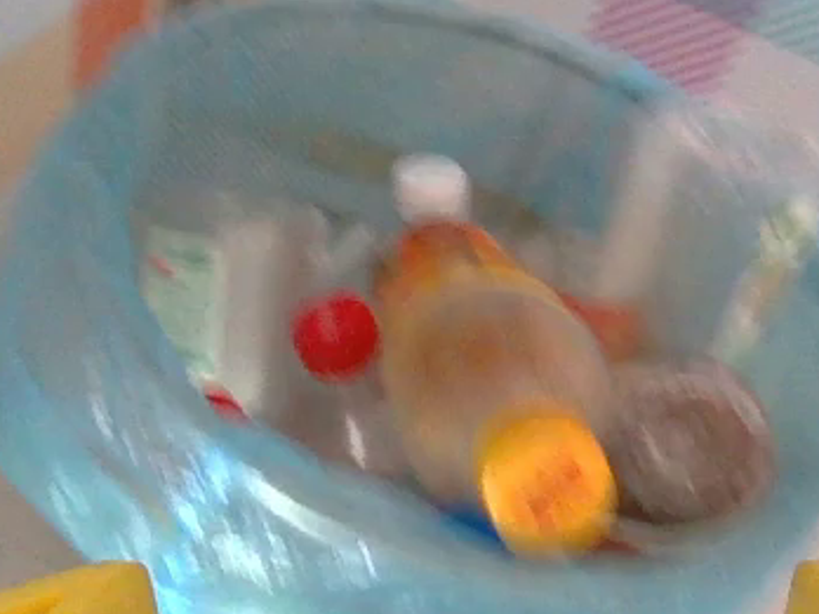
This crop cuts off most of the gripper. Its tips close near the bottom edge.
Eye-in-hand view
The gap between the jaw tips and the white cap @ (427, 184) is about 32.3 centimetres.
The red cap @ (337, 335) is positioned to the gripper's left.
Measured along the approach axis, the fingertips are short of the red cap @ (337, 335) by 21.3 centimetres.
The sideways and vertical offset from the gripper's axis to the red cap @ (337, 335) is 4.5 centimetres left and 9.3 centimetres down.
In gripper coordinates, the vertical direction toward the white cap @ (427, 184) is down.
